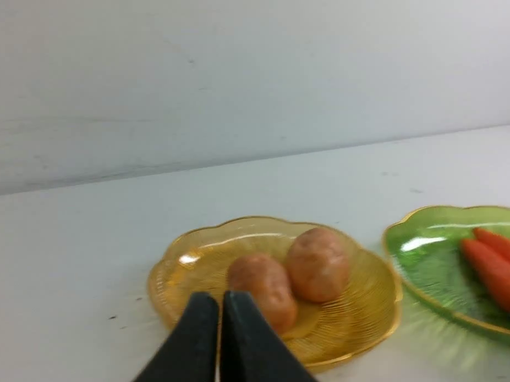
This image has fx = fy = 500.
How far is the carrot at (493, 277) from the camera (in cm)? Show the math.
Real size ≈ 3.6 cm
Endpoints: (487, 288), (506, 260)
Apparent size = √((506 − 487)² + (288 − 260)²) = 34 px
Depth = focal length × real size ÷ apparent size = 500 × 3.6 ÷ 34 = 52.9 cm
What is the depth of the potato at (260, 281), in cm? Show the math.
Real size ≈ 7.5 cm
Endpoints: (236, 259), (296, 314)
Apparent size = √((296 − 236)² + (314 − 259)²) = 81 px
Depth = focal length × real size ÷ apparent size = 500 × 7.5 ÷ 81 = 46.3 cm
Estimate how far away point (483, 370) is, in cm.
43.5
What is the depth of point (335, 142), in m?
0.902
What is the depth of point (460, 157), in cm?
88.2
